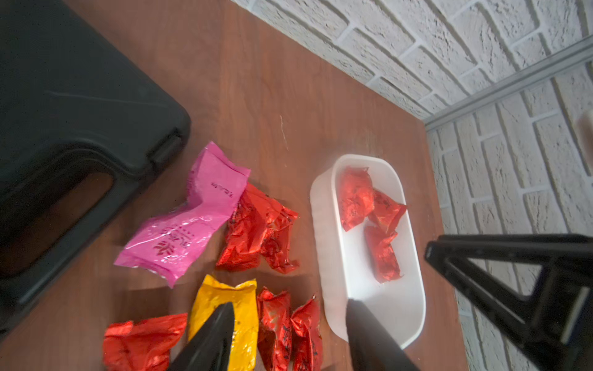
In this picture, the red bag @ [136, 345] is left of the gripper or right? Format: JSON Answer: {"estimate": "left"}
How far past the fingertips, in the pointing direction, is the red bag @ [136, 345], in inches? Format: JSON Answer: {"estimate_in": 1}
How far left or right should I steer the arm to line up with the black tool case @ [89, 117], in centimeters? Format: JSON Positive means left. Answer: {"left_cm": 14}
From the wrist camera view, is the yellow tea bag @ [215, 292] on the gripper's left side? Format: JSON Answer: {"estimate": true}
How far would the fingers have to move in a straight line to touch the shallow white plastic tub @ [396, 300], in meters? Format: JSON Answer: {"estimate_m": 0.33}
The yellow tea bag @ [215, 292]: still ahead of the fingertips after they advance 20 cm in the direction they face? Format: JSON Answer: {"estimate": false}
